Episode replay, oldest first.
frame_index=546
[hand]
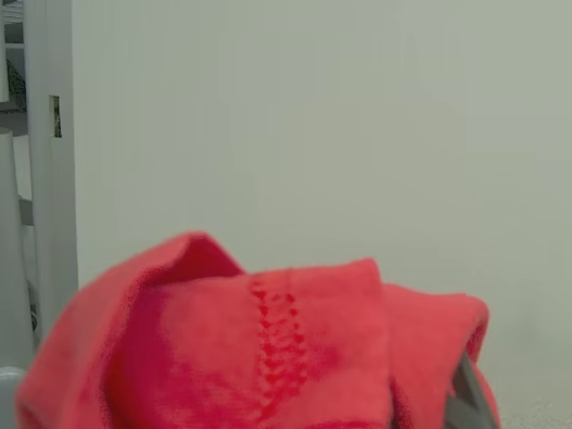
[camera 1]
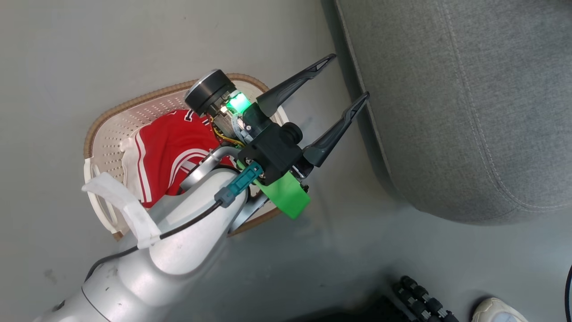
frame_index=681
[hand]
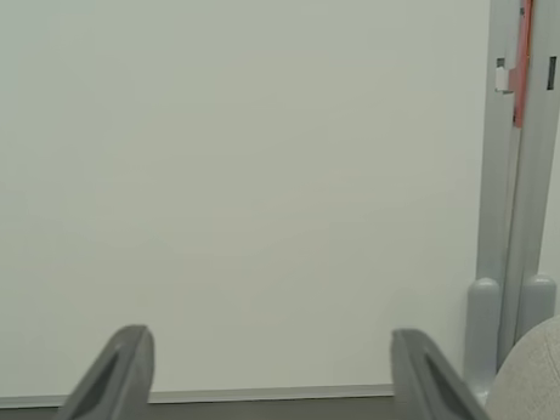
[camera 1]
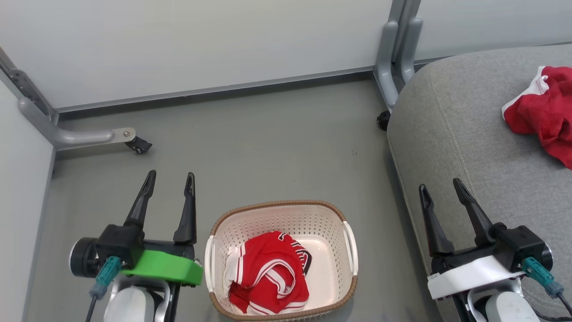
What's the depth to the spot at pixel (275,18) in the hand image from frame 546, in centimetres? approx. 54.5 cm
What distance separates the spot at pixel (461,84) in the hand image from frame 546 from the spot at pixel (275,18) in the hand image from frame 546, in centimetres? approx. 23.5 cm
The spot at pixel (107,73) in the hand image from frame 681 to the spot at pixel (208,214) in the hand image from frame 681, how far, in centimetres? approx. 20.4 cm
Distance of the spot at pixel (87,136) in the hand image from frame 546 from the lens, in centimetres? approx. 53.0 cm
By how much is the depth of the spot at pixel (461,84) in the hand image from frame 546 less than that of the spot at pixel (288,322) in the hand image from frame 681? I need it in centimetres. 17.1 cm
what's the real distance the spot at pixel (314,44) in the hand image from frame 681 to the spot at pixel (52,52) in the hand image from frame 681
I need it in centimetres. approx. 30.2 cm
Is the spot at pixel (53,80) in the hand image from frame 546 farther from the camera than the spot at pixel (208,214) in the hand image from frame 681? no
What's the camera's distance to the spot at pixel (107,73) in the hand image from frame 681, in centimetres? approx. 71.4 cm
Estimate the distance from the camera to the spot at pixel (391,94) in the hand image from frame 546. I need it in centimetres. approx. 60.8 cm
